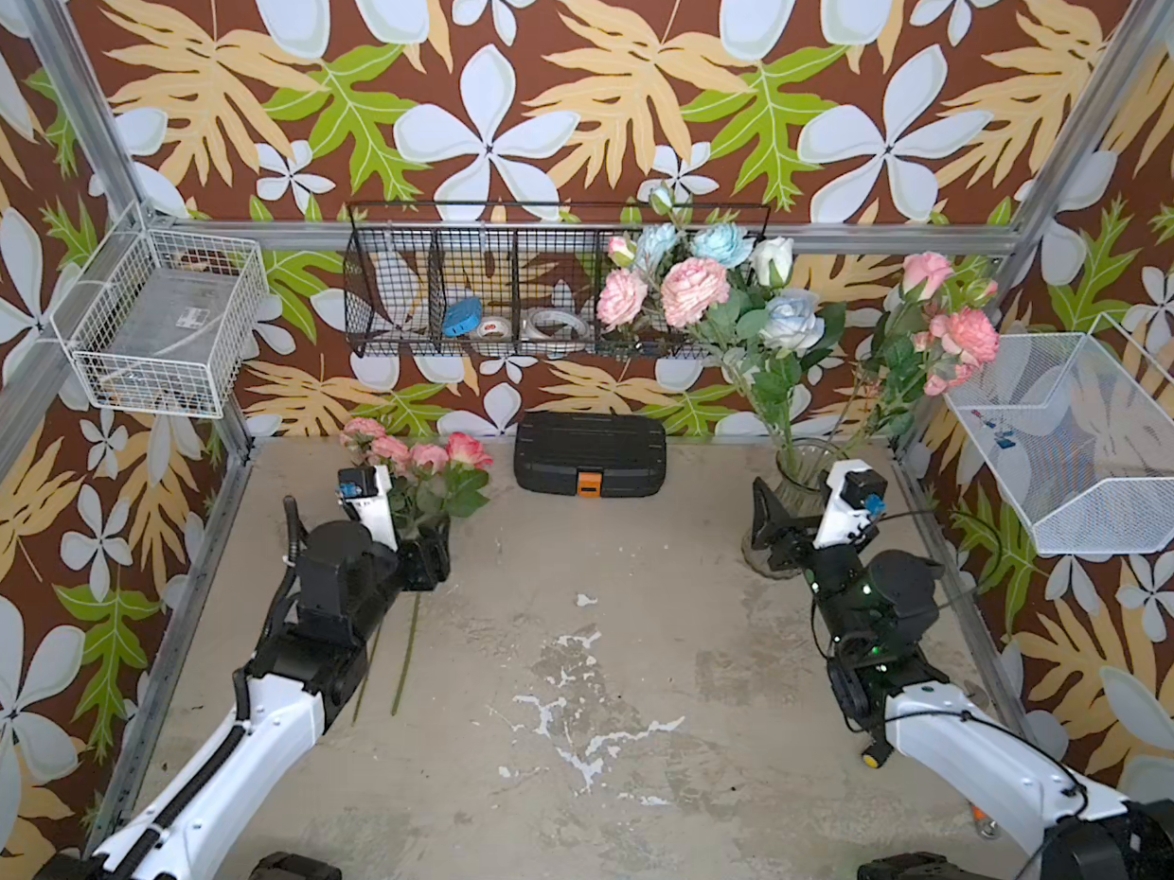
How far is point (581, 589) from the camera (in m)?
1.047
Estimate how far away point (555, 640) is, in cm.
98.7
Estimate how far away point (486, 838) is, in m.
0.826
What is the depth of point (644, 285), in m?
0.766
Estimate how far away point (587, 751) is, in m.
0.887
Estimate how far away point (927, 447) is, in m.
1.227
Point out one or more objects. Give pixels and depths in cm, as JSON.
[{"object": "black tool case orange latch", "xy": [561, 454], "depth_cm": 114.6}, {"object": "black wire basket back", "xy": [436, 280], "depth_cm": 98.6}, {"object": "blue object in basket", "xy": [461, 318], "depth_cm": 97.1}, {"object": "tape roll in basket", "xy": [558, 322], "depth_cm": 100.2}, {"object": "white wire basket", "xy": [165, 322], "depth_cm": 87.1}]
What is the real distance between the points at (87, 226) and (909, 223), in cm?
107.0
